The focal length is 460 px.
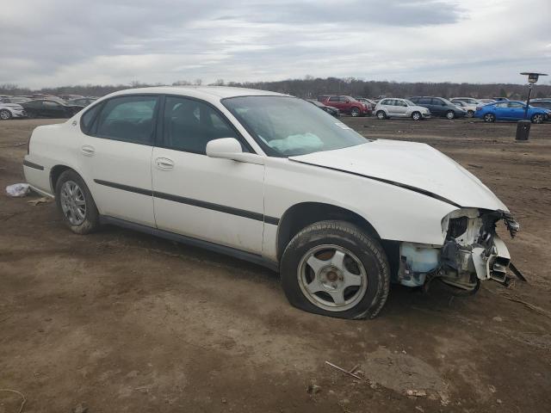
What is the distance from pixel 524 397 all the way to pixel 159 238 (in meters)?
3.69

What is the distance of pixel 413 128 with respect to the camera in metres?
21.8

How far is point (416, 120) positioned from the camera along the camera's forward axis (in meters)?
28.2

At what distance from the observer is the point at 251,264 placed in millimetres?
4344

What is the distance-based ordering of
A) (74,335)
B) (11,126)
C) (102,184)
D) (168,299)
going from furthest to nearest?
(11,126), (102,184), (168,299), (74,335)

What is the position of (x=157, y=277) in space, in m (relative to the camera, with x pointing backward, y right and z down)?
(-4.05, -1.04, 0.63)

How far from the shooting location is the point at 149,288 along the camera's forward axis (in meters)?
3.83

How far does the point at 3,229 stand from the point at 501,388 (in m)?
5.35

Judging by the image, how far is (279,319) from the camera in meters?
3.34

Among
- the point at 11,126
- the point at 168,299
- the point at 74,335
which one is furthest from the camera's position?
the point at 11,126

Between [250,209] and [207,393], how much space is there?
1.46 meters

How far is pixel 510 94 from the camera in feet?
246

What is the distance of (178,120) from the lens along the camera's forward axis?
13.5 feet

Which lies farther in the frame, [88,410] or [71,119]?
[71,119]

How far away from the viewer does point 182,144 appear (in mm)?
3984

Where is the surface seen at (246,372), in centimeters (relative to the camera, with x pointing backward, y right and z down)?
(-272, -17, 98)

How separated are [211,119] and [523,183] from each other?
6636 mm

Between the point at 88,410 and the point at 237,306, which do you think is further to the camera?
the point at 237,306

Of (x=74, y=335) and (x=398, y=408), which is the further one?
(x=74, y=335)

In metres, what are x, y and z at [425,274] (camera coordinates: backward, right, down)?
(-3.13, 1.02, 0.47)

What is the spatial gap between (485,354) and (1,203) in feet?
21.2

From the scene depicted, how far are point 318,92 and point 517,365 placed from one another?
79.2m

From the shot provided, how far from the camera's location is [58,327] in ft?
10.5
